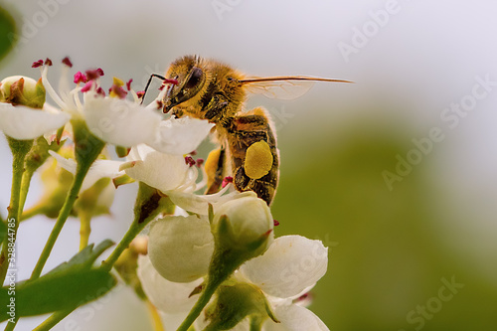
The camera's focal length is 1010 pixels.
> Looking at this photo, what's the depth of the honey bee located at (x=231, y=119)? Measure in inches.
3.3 in
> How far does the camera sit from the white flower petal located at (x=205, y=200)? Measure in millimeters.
70 mm
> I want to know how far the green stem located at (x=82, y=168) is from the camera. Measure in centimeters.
6.9 cm
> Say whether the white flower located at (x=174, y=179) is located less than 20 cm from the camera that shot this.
yes
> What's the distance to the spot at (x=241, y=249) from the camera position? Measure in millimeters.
68 mm
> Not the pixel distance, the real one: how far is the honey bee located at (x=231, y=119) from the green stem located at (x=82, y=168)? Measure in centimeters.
1.8 cm
